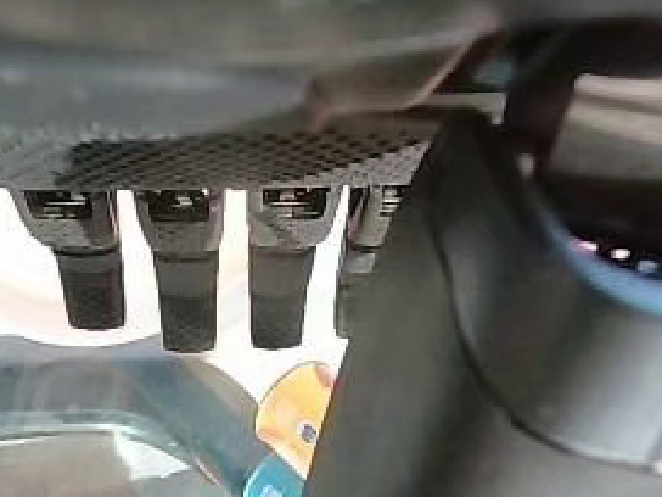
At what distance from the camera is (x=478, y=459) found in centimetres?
5.4

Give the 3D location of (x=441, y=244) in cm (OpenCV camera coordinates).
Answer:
(0.8, 0.0, 5.7)

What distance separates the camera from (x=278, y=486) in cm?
45.1

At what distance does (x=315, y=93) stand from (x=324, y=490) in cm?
3.8

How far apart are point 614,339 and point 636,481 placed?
0.011 metres

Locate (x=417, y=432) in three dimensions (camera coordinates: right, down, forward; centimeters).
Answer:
(0.7, 1.4, 5.7)

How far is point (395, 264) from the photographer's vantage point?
6.3 cm

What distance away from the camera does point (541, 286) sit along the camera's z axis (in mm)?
51

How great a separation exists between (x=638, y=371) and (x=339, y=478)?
0.030 m

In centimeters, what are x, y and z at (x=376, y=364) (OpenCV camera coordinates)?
(0.4, 1.0, 6.4)

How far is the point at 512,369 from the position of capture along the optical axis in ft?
0.169

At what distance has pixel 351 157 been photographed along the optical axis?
0.087m

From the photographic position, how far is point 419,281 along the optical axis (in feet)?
0.193

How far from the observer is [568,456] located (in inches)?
2.02

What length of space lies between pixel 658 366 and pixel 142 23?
1.58 inches

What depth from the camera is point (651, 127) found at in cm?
5.7

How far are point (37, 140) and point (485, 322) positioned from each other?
54 mm
